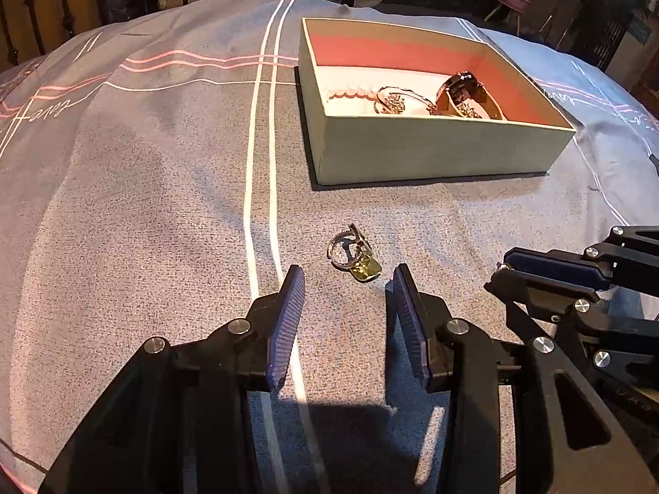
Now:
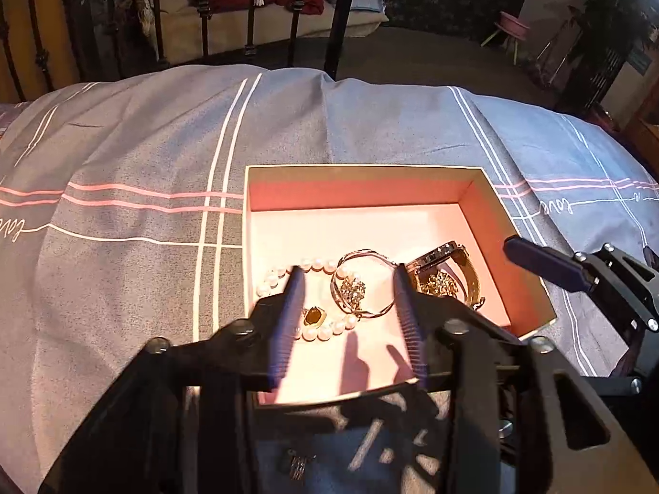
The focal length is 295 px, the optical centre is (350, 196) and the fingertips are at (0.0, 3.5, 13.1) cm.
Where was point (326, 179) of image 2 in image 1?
[366, 35]
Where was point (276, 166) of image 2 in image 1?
[328, 20]
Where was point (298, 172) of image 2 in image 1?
[346, 26]
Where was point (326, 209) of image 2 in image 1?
[365, 66]
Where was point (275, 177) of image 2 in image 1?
[327, 28]
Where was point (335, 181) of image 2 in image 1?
[374, 37]
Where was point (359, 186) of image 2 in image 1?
[393, 44]
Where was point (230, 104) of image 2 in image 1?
[274, 10]
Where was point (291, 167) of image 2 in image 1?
[339, 21]
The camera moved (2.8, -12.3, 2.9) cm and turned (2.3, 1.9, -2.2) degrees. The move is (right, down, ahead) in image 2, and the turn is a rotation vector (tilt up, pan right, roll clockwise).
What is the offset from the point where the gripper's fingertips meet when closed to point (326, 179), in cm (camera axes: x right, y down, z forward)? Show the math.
Same point in image 1: (366, 35)
Lens distortion: too large to triangulate
Depth ≈ 21.3 cm
Right of the camera = (x - centre x) * depth / focal length = (326 - 350) * 21.3 / 295 = -1.7 cm
Down from the camera = (y - centre y) * depth / focal length = (179 - 196) * 21.3 / 295 = -1.2 cm
From the fingertips = (right, down, depth) - fingertips = (-1.7, -1.2, 21.3) - (0.0, 3.5, 13.1) = (-1.7, -4.7, 8.2) cm
Would closing now pinch that exact spot? no
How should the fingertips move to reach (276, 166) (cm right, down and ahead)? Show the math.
Same point in image 1: (328, 20)
Lens distortion: too large to triangulate
Depth ≈ 19.3 cm
Right of the camera = (x - centre x) * depth / focal length = (276 - 350) * 19.3 / 295 = -4.8 cm
Down from the camera = (y - centre y) * depth / focal length = (166 - 196) * 19.3 / 295 = -2.0 cm
From the fingertips = (right, down, depth) - fingertips = (-4.8, -2.0, 19.3) - (0.0, 3.5, 13.1) = (-4.8, -5.5, 6.2) cm
Would closing now pinch that exact spot? no
